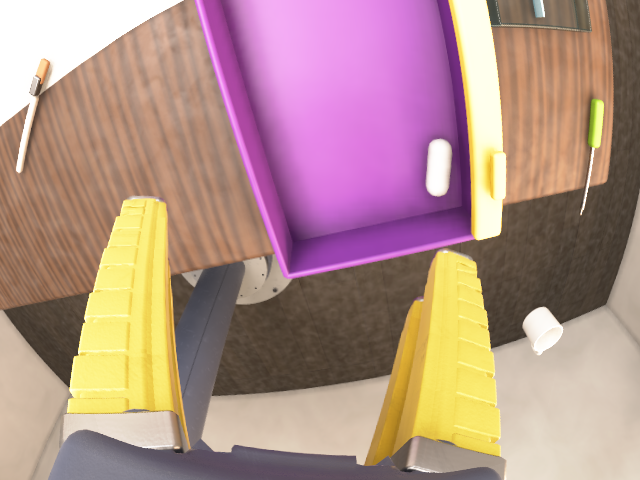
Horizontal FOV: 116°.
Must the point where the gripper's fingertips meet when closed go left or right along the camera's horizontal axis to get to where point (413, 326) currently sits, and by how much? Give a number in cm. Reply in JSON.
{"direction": "right", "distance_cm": 5.3}

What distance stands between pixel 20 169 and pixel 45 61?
0.188 metres

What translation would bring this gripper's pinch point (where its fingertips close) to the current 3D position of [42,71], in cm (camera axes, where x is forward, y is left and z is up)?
(12.0, 36.6, 23.9)

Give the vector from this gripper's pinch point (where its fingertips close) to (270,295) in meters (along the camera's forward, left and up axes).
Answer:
(1.195, 0.204, -0.229)

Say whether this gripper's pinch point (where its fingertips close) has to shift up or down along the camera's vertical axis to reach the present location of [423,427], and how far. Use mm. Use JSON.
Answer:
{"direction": "down", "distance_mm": 32}

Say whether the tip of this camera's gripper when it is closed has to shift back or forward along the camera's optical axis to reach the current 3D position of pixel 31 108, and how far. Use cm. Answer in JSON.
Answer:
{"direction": "forward", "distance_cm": 14.6}

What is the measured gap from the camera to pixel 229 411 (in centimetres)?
172.6

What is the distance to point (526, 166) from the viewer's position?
0.370 metres

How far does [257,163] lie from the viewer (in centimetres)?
30.8

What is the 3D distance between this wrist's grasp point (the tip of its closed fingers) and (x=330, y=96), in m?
0.240

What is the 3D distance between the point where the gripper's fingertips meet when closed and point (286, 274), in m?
0.206

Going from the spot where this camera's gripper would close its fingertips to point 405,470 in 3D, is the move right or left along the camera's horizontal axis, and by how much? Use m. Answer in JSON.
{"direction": "right", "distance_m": 0.027}

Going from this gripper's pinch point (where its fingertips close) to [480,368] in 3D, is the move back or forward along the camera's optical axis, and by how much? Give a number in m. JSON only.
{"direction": "back", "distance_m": 0.069}

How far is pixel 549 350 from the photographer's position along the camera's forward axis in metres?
1.491

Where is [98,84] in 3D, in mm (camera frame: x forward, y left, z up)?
(303, 286, 201)

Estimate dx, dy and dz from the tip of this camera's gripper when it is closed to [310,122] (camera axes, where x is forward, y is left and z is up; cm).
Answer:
(18.7, 0.0, 14.0)

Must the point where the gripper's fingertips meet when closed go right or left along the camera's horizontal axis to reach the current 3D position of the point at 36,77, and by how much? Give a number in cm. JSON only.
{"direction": "left", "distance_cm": 37.6}

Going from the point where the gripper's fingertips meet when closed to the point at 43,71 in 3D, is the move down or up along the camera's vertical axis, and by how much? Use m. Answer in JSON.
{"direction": "up", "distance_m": 0.238}
